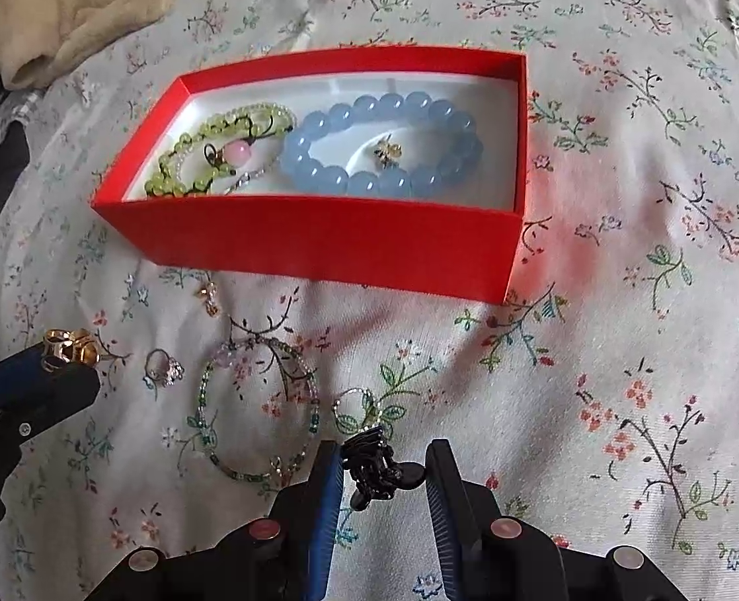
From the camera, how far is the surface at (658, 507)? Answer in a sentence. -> The surface at (658, 507) sits 10.6 cm from the camera.
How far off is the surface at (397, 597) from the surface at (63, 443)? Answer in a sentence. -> The distance from the surface at (63, 443) to the surface at (397, 597) is 18.9 cm.
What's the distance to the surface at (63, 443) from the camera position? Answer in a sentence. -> Relative to the camera, the surface at (63, 443) sits at a depth of 16.8 cm.
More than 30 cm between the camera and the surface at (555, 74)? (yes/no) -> No
